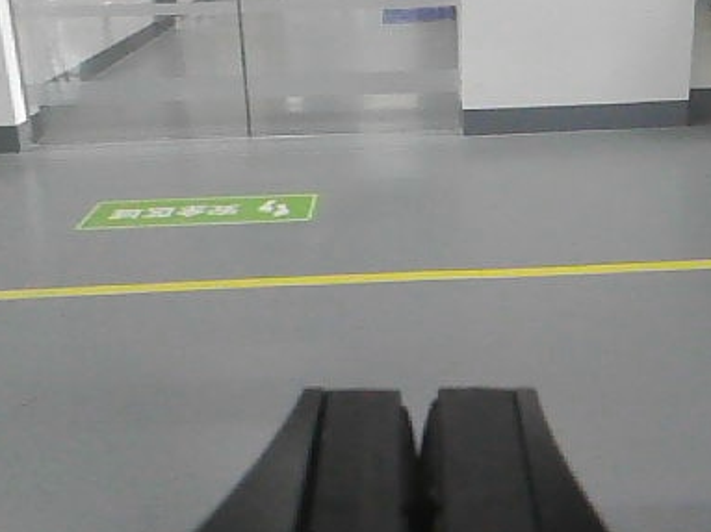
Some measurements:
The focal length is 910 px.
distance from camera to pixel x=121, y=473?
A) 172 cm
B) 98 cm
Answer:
A
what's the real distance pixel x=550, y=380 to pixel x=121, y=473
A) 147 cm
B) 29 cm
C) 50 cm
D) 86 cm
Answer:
D
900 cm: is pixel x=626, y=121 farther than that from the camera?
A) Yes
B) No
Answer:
B
